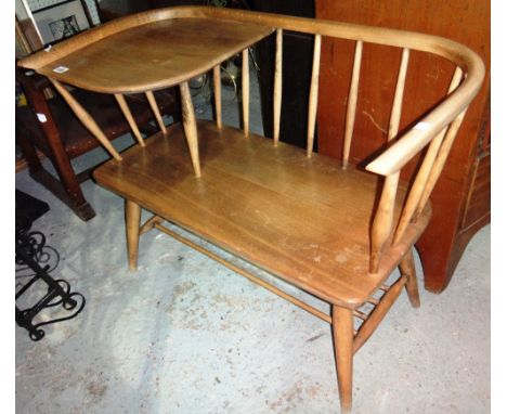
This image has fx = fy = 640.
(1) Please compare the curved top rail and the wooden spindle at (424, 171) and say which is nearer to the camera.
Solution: The wooden spindle
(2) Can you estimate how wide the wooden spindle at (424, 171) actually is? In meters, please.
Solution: 0.02 m
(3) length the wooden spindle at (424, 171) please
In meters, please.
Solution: 0.36 m
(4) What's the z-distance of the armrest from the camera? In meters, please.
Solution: 1.15 m
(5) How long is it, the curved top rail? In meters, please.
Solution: 1.11 m
